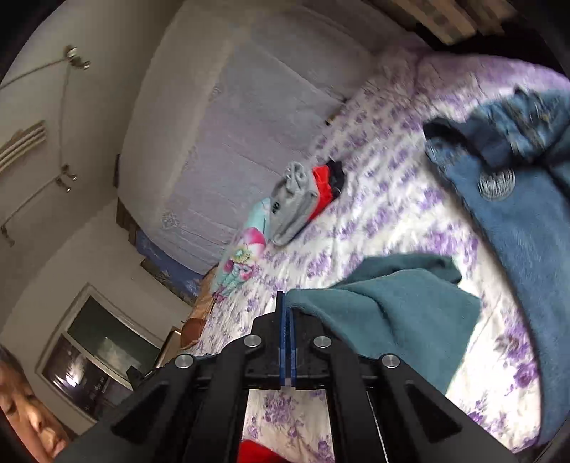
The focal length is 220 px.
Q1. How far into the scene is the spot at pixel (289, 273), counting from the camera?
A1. Approx. 56.0 centimetres

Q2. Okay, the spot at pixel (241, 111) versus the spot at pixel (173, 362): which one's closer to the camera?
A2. The spot at pixel (173, 362)

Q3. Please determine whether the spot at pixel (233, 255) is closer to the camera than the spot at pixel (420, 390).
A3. No

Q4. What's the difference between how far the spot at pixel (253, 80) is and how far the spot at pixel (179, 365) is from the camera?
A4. Approx. 65.1 centimetres

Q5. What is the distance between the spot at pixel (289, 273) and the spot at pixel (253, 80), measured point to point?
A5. Approx. 77.2 centimetres

